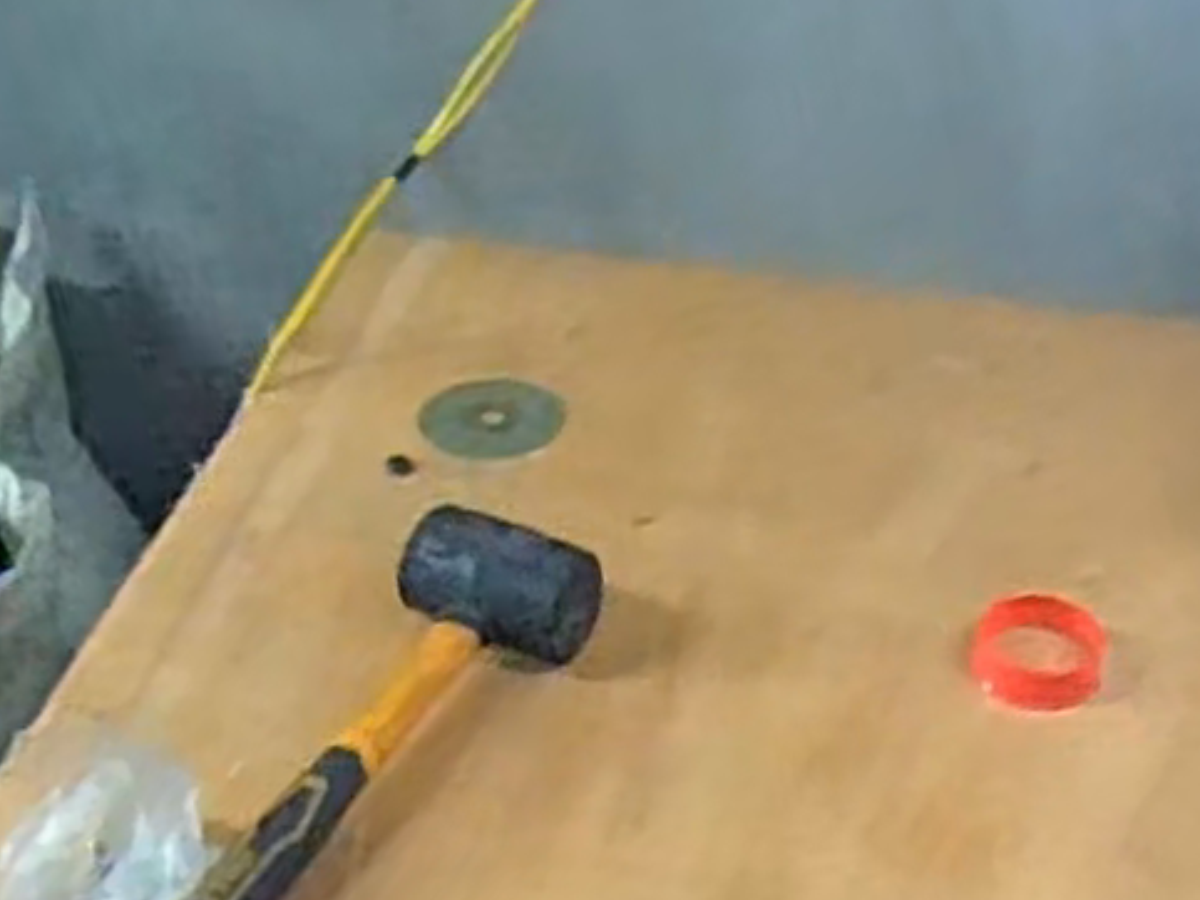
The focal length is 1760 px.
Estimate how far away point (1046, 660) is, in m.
0.915
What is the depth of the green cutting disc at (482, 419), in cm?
110.4
